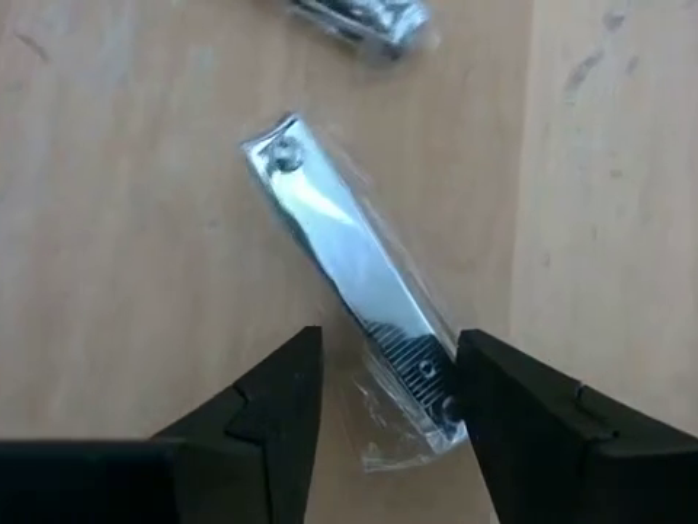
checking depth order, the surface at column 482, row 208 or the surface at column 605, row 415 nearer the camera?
the surface at column 605, row 415

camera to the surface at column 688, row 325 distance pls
approximately 10.2 cm

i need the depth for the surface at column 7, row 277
approximately 9.5 cm

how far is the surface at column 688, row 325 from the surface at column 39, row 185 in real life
approximately 14.2 cm

